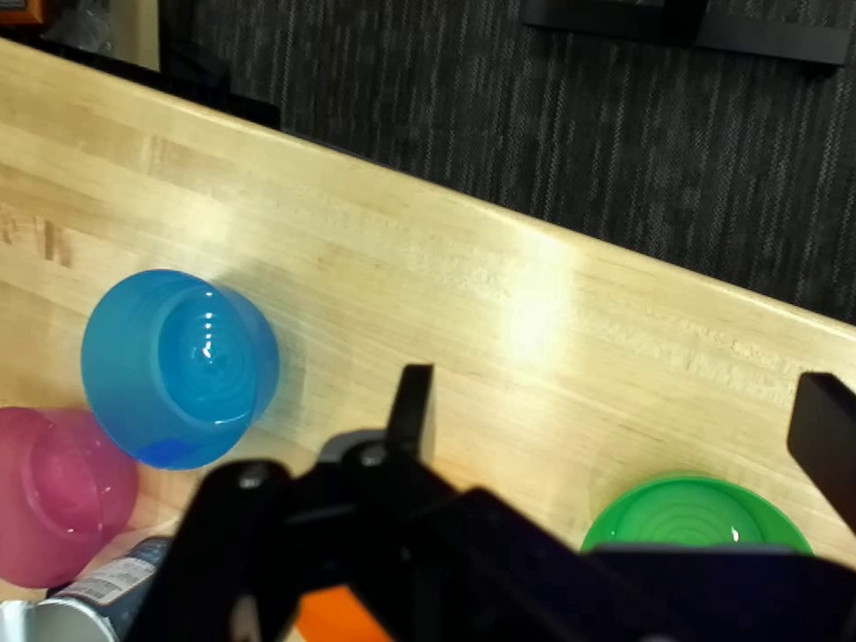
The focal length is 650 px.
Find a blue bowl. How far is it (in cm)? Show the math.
Location: (183, 356)
Endpoints: (110, 437), (237, 293)
Size in pixels = √((237 - 110)² + (437 - 293)²) = 192 px
Physical size ≈ 12.1 cm
Distance from the camera = focal length · physical size / size in pixels = 650 · 12.1 / 192 = 41.0 cm
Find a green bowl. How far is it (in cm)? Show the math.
Location: (697, 516)
Endpoints: (600, 512), (785, 515)
Size in pixels = √((785 - 600)² + (515 - 512)²) = 185 px
Physical size ≈ 9.7 cm
Distance from the camera = focal length · physical size / size in pixels = 650 · 9.7 / 185 = 34.1 cm
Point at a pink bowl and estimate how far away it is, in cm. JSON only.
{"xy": [42, 499], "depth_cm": 45.8}
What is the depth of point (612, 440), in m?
0.381
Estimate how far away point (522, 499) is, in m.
0.397
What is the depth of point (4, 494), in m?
0.452
